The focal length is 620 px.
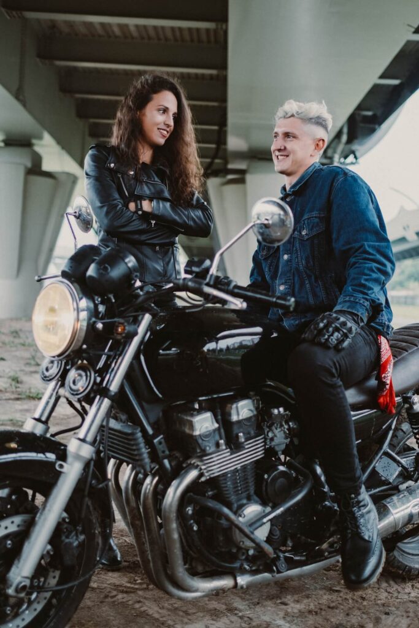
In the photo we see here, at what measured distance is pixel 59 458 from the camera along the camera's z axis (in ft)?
6.70

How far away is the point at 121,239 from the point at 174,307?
1.11 metres

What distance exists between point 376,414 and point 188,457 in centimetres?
99

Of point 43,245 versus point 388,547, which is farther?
point 43,245

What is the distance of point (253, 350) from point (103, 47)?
1233 centimetres

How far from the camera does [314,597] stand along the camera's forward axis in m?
2.83

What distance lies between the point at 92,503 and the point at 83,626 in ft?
2.12

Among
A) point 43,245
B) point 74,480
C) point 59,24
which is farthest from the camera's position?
point 43,245

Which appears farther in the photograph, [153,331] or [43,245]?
[43,245]

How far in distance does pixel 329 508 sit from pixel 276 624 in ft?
1.70

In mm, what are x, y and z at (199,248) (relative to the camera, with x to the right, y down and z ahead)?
(-835, -5230, 49531)

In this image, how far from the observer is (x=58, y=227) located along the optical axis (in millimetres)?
22125

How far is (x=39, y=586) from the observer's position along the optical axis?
2.06 metres

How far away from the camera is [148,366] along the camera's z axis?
7.49 ft

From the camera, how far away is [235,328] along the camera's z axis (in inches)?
95.0

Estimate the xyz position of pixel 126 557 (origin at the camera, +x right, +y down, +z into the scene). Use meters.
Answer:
(-0.42, 1.25, 3.16)

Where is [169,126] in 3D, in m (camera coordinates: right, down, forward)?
(-0.24, -1.09, 3.60)

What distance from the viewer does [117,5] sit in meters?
10.4

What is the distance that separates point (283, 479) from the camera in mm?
2539

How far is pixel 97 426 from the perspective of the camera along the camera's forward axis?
207cm

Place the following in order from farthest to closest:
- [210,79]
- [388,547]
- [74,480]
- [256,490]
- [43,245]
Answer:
[43,245] > [210,79] > [388,547] > [256,490] > [74,480]

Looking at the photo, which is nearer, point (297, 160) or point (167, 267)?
point (297, 160)

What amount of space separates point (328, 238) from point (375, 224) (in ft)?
0.72
